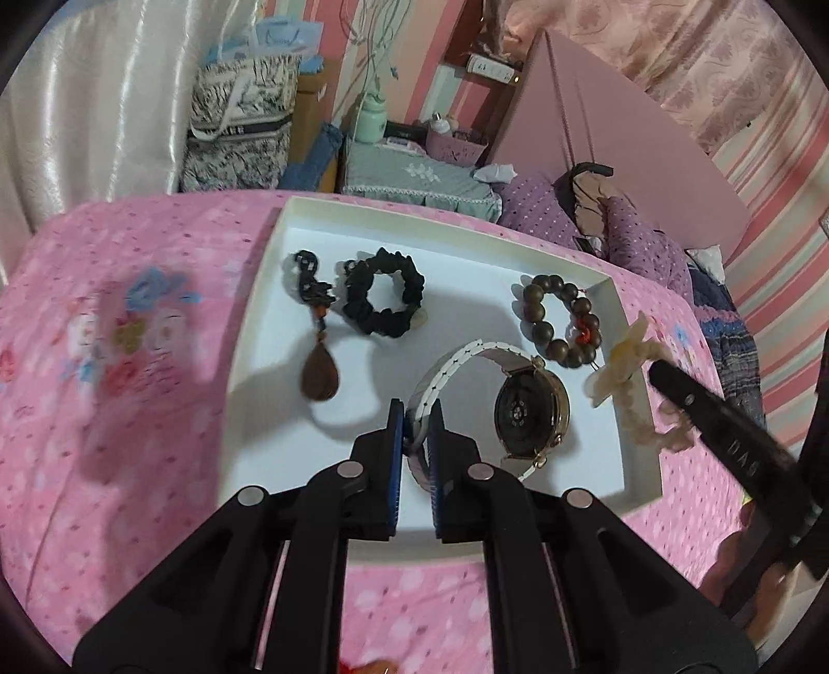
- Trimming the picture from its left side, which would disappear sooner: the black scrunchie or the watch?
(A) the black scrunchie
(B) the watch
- A
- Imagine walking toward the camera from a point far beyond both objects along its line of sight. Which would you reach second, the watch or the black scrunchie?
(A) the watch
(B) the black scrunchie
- A
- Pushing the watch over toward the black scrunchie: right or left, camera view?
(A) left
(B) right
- A
